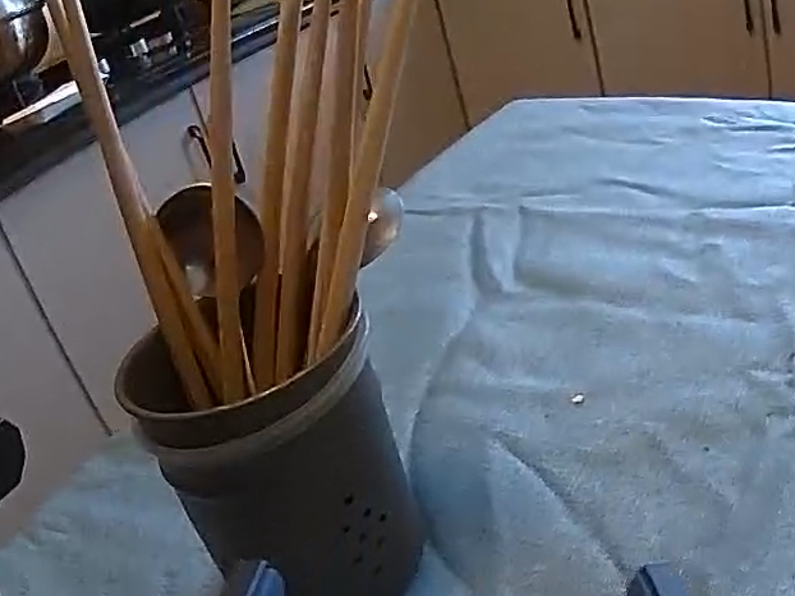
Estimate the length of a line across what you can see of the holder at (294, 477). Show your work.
True span ≈ 7.1 cm
Opposite edges: (178, 499), (396, 440)
Span in pixels = √((396 − 178)² + (499 − 440)²) = 226 px
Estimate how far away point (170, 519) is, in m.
0.33
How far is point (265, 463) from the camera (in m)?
0.21
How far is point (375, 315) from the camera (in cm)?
42.8
